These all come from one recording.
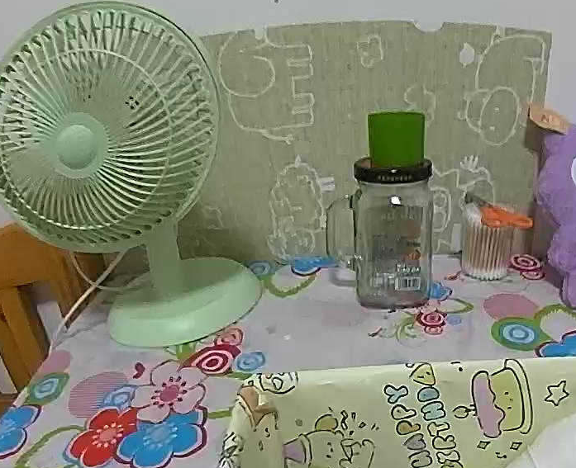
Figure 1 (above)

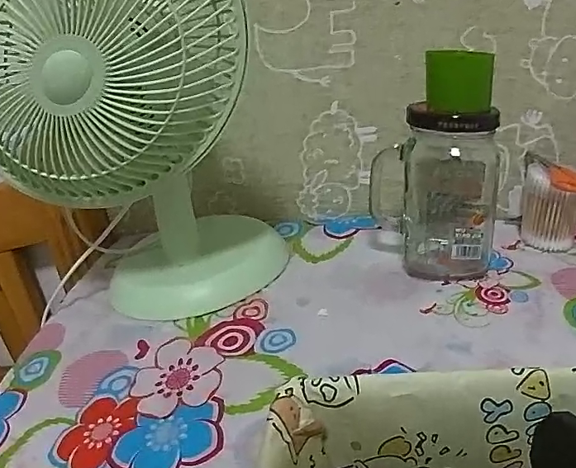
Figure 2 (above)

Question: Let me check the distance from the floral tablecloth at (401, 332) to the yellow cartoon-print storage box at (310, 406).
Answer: approx. 19.9 centimetres

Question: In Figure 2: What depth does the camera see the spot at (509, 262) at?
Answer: approx. 42.5 centimetres

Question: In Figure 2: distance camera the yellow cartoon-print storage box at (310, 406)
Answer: approx. 16.3 centimetres

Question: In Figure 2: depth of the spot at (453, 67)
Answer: approx. 35.0 centimetres

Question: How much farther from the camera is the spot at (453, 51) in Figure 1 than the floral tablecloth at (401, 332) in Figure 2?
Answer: 18.2 centimetres

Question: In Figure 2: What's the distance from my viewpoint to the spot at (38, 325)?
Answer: approx. 64.6 centimetres

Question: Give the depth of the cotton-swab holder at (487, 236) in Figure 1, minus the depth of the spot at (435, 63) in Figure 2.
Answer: 15.2 centimetres

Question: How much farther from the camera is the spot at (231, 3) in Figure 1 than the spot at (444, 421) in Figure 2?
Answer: 38.6 centimetres

